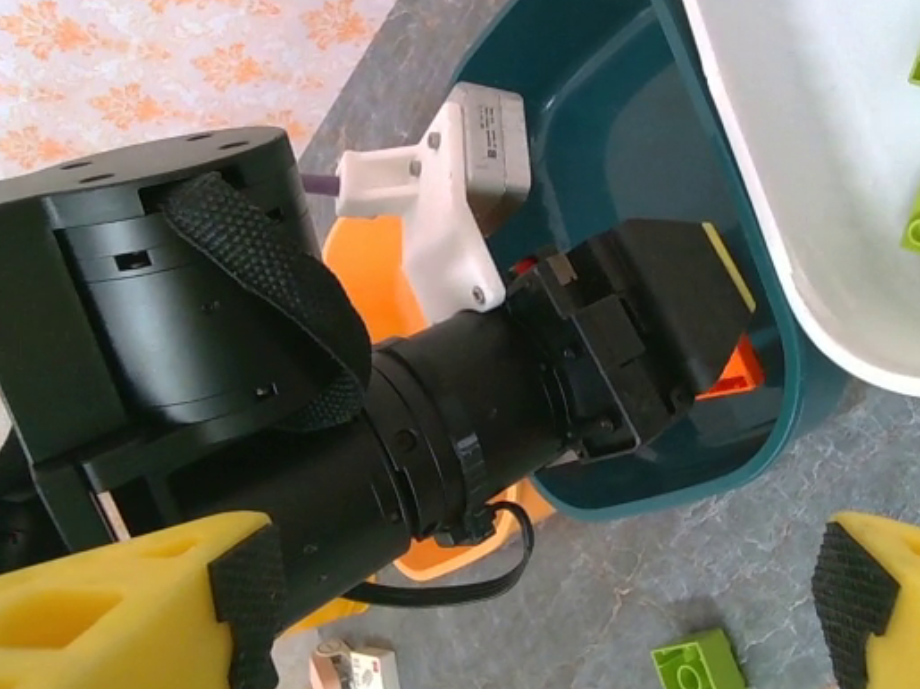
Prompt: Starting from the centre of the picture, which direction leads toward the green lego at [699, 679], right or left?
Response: right

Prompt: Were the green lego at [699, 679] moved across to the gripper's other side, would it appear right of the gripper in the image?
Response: no

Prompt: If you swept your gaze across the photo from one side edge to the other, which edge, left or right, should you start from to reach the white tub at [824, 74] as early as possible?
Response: right

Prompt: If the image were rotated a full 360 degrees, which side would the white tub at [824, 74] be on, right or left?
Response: right

